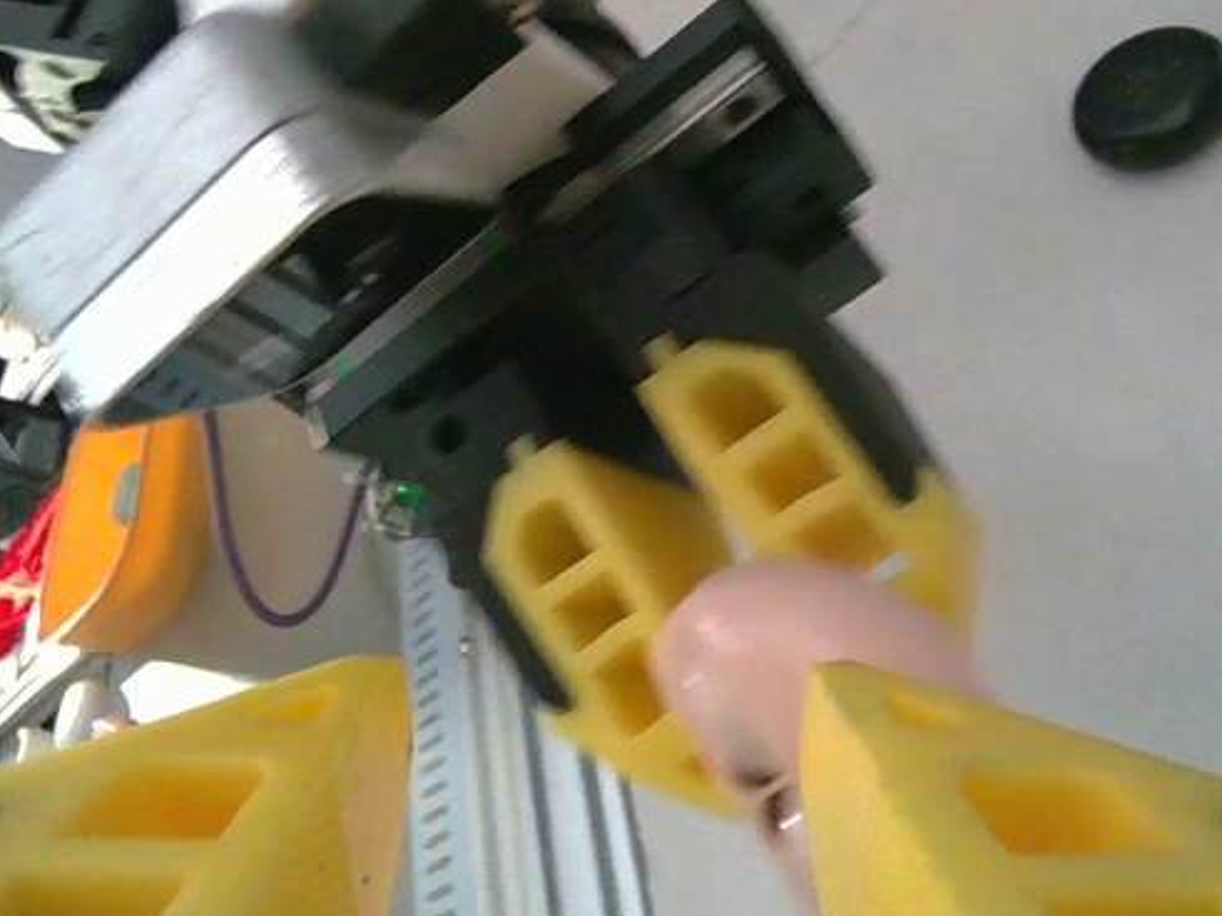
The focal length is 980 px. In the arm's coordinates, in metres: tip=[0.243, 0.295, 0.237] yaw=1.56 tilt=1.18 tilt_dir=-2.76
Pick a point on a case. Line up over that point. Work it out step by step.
Case: at (770, 643)
Where the gripper would land: (764, 743)
Gap right in the picture ≈ 0.004 m
Gap up in the picture ≈ 0.010 m
Picture right, in the arm's axes = (cos(yaw), sin(yaw)) = (cos(1.56), sin(1.56)) = (0.011, 1.000)
Picture up, in the arm's axes = (-sin(yaw), cos(yaw)) = (-1.000, 0.011)
Move = gap right · picture right + gap up · picture up = 0.004 · (0.011, 1.000) + 0.010 · (-1.000, 0.011) = (-0.010, 0.004) m
New position = tip + move = (0.243, 0.295) + (-0.010, 0.004) = (0.233, 0.299) m
Distance to move = √((-0.010)² + 0.004²) = 0.011 m
Already lined up (within 0.02 m)? 0.011 < 0.02, so yes
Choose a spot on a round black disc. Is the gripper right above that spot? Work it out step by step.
Round black disc: at (1153, 100)
Where the gripper would land: (764, 743)
Gap right in the picture ≈ 0.046 m
Gap up in the picture ≈ 0.210 m
Picture right, in the arm's axes = (cos(yaw), sin(yaw)) = (cos(1.56), sin(1.56)) = (0.011, 1.000)
Picture up, in the arm's axes = (-sin(yaw), cos(yaw)) = (-1.000, 0.011)
Move = gap right · picture right + gap up · picture up = 0.046 · (0.011, 1.000) + 0.210 · (-1.000, 0.011) = (-0.209, 0.048) m
New position = tip + move = (0.243, 0.295) + (-0.209, 0.048) = (0.034, 0.343) m
Distance to move = √((-0.209)² + 0.048²) = 0.214 m
Lined up (within 0.02 m)? 0.214 ≥ 0.02, so no
